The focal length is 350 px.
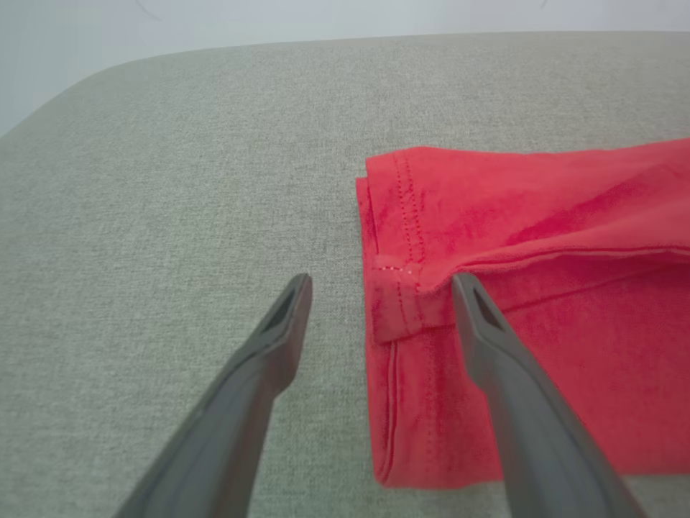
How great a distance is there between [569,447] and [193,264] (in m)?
0.16

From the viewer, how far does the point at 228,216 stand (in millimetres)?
181

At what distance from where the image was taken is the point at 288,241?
0.17 m

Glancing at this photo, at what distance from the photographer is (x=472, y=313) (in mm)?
90

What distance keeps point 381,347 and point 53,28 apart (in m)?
0.77

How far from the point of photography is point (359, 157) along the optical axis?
7.73 inches

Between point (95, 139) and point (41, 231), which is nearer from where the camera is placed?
point (41, 231)

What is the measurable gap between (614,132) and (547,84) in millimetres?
68

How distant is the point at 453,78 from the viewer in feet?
0.83

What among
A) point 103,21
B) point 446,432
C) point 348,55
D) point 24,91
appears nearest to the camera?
point 446,432

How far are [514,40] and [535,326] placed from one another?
296 mm

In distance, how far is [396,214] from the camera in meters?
0.15

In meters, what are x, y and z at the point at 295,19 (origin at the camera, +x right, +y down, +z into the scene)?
(-0.075, -0.366, 0.550)

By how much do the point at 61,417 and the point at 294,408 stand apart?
0.09m

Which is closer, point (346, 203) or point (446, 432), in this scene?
point (446, 432)

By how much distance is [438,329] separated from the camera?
0.13m

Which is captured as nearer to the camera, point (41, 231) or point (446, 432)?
point (446, 432)

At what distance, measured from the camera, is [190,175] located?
0.21 meters

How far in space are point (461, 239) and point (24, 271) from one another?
0.21 m

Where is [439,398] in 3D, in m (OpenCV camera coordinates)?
(0.033, 0.049, 0.119)

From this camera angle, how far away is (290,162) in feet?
0.66

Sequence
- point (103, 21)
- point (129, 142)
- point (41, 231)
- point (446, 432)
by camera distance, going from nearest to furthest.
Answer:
point (446, 432) → point (41, 231) → point (129, 142) → point (103, 21)

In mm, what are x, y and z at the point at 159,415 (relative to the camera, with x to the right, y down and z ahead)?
(-67, 57, 130)
